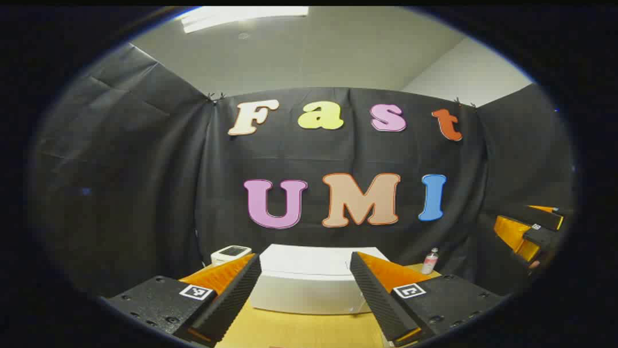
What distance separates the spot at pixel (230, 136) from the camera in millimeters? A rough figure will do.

720

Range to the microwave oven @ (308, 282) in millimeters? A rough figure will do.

331

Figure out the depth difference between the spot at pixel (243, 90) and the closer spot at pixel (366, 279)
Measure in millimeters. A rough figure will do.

1373

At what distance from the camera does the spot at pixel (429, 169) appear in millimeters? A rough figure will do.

637

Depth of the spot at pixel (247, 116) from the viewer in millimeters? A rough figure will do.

727

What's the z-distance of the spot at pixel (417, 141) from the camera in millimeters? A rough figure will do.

655

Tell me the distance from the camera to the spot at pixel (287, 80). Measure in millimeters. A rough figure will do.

1483

